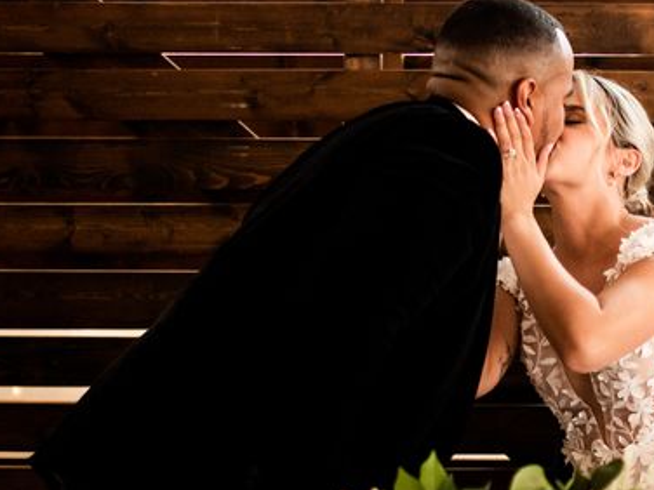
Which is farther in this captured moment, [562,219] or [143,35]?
[143,35]

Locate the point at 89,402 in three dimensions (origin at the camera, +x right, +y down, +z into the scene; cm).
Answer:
(-33, 22, 186)

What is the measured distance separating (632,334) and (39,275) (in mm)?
1669

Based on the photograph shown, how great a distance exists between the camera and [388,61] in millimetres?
3253

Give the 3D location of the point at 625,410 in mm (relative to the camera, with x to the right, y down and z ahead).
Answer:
(635, 355, 2646)

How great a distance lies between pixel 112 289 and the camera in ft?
11.0

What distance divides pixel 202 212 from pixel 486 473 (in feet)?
3.27

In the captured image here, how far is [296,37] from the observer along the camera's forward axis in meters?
3.23

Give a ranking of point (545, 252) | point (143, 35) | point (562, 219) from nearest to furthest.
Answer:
1. point (545, 252)
2. point (562, 219)
3. point (143, 35)

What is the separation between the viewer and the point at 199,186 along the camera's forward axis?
331 centimetres

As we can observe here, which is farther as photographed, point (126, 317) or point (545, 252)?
point (126, 317)

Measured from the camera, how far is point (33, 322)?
341 cm

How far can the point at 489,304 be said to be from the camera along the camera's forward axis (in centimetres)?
192

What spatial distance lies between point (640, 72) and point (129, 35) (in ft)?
4.24

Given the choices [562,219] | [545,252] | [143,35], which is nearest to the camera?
[545,252]

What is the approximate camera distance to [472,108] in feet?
6.85

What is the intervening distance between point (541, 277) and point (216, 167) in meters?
1.22

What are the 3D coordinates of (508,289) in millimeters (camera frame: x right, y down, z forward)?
(399, 97, 2758)

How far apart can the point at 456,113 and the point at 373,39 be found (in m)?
1.44

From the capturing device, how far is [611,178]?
9.01 feet

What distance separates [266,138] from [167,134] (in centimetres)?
31

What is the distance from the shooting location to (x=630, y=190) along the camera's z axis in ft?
9.20
